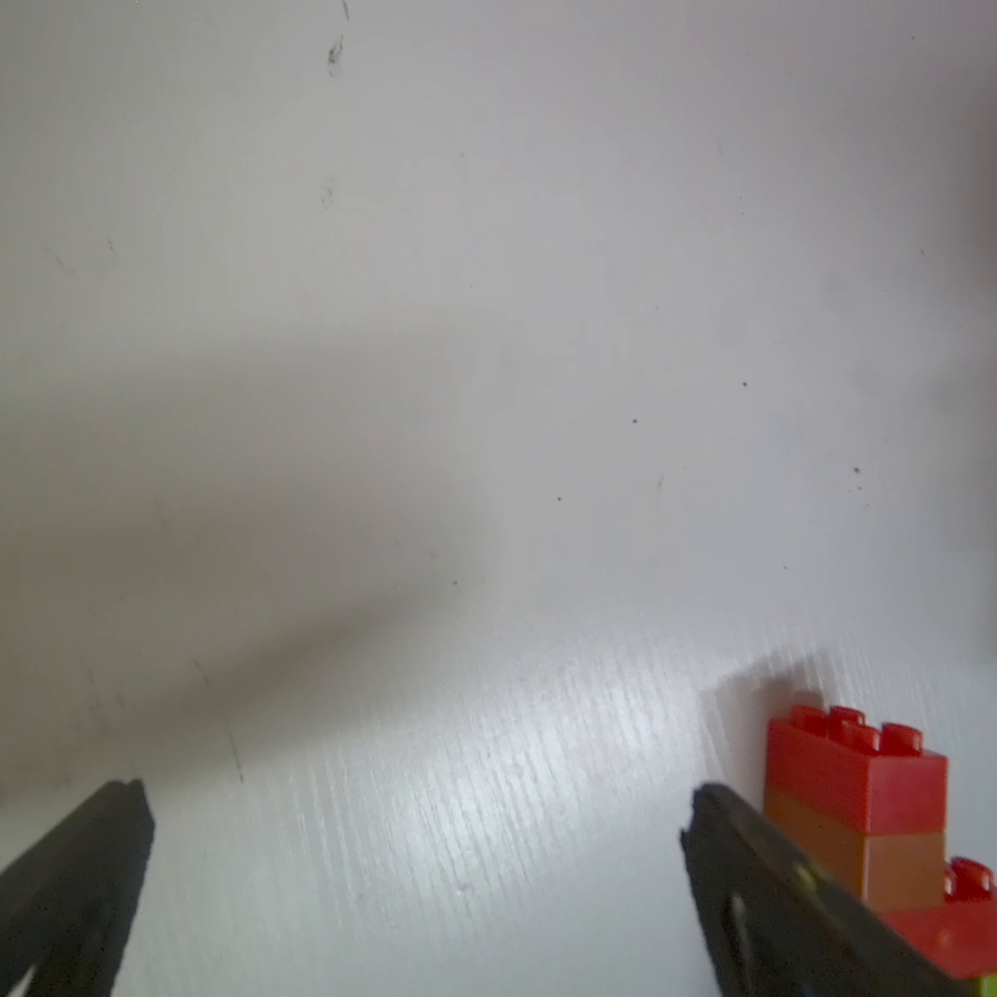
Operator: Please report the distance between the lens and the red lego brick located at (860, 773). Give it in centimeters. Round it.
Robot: ~15 cm
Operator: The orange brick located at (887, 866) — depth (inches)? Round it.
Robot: ~6 in
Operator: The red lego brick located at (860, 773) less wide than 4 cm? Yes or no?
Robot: yes
